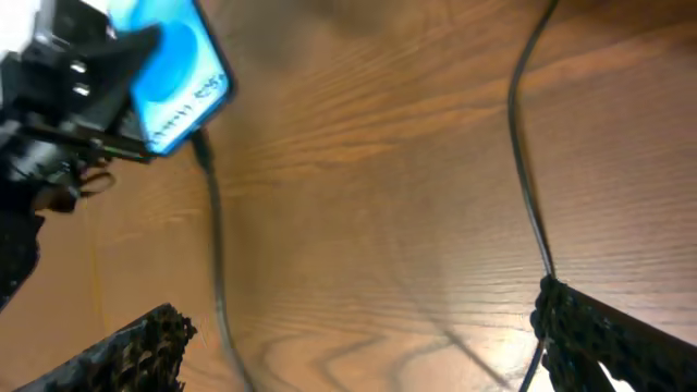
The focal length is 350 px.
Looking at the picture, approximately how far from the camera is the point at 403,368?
340 millimetres

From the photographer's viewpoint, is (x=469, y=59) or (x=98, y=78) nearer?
(x=98, y=78)

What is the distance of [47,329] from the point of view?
2.646 ft

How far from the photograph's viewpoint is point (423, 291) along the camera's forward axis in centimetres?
32.4

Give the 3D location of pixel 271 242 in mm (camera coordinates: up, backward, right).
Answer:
(-61, -449, -93)

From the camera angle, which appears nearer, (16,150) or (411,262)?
(16,150)

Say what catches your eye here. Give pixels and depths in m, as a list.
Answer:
- phone (179, 65): 0.220 m

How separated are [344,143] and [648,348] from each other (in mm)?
326

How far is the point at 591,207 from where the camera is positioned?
0.796ft

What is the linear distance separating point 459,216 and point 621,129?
0.414 ft

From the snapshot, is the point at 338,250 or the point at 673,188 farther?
the point at 338,250

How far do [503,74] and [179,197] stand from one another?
517mm

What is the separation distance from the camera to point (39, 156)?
25.3 cm

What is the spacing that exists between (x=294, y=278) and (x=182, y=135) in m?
0.26

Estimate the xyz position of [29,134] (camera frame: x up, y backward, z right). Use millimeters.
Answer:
(40, -234, -211)

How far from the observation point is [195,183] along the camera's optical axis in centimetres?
55.3

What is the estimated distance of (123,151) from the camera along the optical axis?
26.9 centimetres

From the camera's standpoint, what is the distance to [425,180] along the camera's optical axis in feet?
1.04
